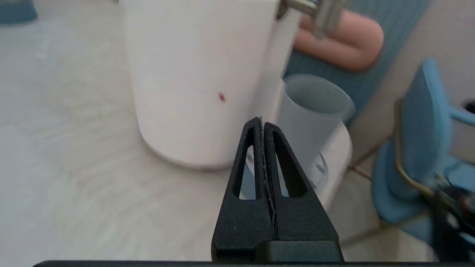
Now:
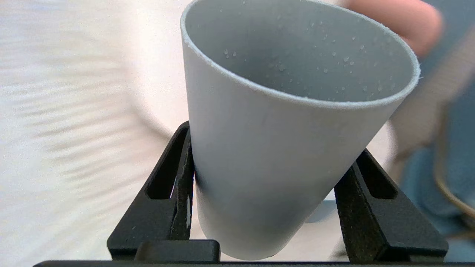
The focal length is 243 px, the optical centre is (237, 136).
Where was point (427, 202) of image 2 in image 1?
[394, 187]
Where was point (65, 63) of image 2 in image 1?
[78, 105]
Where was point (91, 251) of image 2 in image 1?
[132, 248]
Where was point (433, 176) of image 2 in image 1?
[395, 164]
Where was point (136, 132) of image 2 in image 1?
[148, 156]
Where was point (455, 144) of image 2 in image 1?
[408, 135]
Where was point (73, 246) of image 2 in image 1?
[119, 246]
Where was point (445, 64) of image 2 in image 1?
[395, 67]
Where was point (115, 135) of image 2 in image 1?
[132, 160]
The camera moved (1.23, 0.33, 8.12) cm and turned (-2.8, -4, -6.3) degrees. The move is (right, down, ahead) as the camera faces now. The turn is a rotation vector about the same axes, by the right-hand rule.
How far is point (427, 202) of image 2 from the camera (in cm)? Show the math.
In image 1: (394, 187)
Lens distortion: small
Corrected for the turn = (394, 187) rotated by (2.8, 4, 6.3) degrees = (411, 195)
Parallax in x = 411 − 427 = -16 px
Pixels from centre = 411 − 237 = 174 px
Depth = (focal length × move right − pixels from centre × move ahead) ÷ parallax = (243 × 1.23 − 174 × 8.12) ÷ (-16) = (298.89 − 1412.88) ÷ (-16) = -1113.99 ÷ (-16) = 69.6 cm
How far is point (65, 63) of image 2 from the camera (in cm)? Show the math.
In image 1: (78, 105)
Lens distortion: small
Corrected for the turn = (78, 105) rotated by (2.8, 4, 6.3) degrees = (105, 79)
Parallax in x = 105 − 65 = 40 px
Pixels from centre = 105 − 237 = -132 px
Depth = (focal length × move right − pixels from centre × move ahead) ÷ parallax = (243 × 1.23 − (-132) × 8.12) ÷ 40 = (298.89 − (-1071.84)) ÷ 40 = 1370.73 ÷ 40 = 34.3 cm
